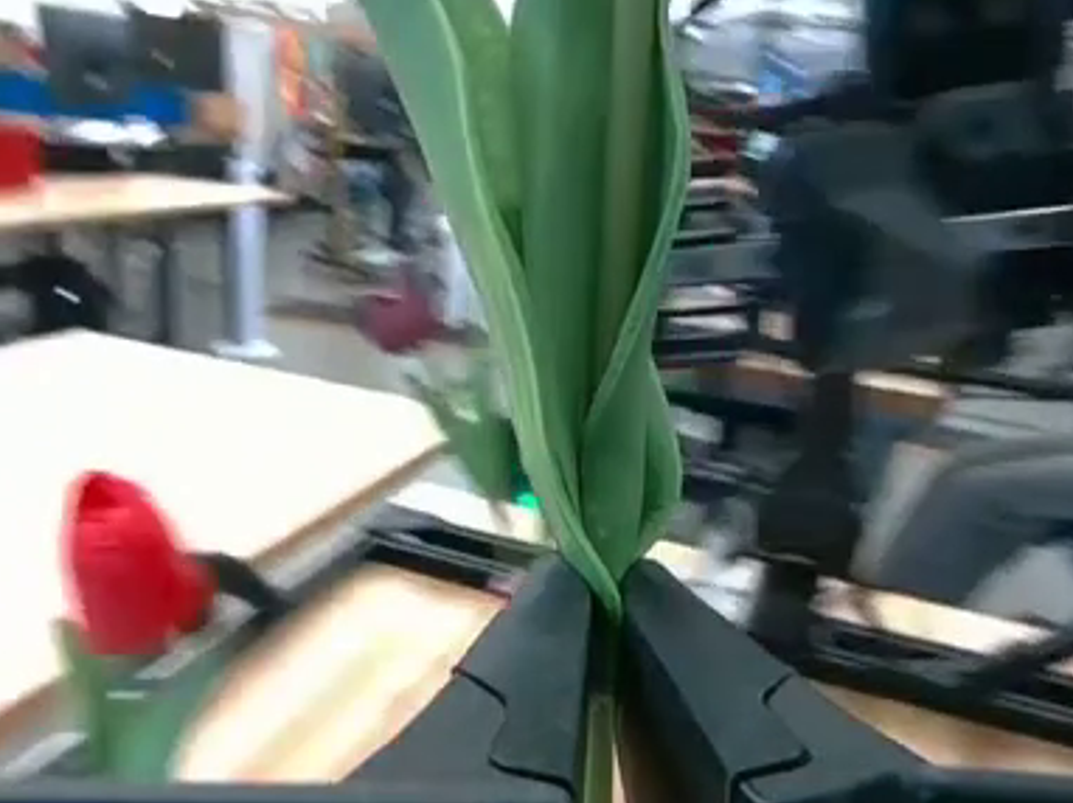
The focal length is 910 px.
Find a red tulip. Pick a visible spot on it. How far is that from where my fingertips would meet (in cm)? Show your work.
Where the fingertips would meet: at (601, 607), depth: about 11.0 cm
Red tulip: at (139, 579), depth: about 22.2 cm
Forward = object depth - fingertip depth = 22.2 - 11.0 = 11.2 cm
Right of the fingertips: about -10.2 cm
Down from the fingertips: about 1.3 cm
Straight-line distance = sqrt(forward^2 + right^2 + down^2) = sqrt(11.2^2 + (-10.2)^2 + 1.3^2) = 15.2 cm
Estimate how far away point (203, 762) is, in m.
0.573
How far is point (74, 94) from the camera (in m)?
4.058
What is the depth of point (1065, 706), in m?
0.677
